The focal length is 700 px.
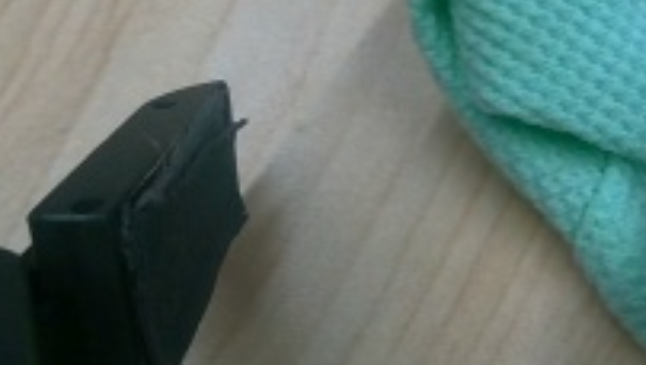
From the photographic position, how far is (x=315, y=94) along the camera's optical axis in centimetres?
11.5

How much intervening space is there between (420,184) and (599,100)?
1.27 inches

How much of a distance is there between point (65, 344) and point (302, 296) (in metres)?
0.037

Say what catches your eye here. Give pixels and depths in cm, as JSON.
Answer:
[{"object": "green cloth", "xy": [590, 56], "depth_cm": 8.8}]

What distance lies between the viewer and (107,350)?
72mm

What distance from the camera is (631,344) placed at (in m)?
0.096

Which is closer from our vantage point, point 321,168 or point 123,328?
point 123,328

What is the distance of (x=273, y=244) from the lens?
106 millimetres

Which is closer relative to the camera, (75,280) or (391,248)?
(75,280)

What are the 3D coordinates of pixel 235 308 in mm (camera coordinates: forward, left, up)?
(103, 12, -18)

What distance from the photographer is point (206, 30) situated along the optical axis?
121 millimetres

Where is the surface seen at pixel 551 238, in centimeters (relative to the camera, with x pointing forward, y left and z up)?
(10.2, -3.5, -0.9)

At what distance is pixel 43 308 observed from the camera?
0.071 m

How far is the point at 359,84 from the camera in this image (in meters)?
0.115

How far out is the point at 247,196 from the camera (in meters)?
0.109

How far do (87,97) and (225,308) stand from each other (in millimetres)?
43

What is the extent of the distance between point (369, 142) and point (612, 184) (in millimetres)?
39
